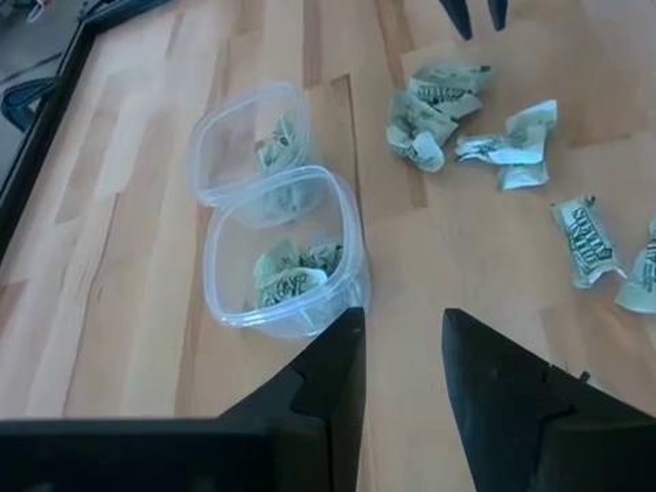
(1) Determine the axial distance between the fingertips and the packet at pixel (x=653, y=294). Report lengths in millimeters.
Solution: 85 mm
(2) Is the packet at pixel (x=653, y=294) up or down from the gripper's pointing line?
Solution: down
